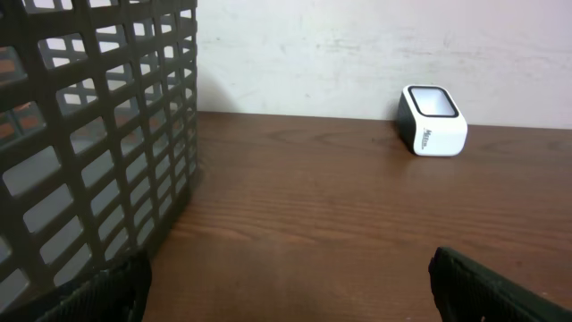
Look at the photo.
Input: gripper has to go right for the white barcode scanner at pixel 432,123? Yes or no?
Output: Yes.
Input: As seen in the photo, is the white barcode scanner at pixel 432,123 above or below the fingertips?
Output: Above.
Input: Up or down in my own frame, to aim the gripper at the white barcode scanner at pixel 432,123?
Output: down
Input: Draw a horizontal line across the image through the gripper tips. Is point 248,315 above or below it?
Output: Below.
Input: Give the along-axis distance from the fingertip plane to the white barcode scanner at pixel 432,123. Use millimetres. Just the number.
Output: 372
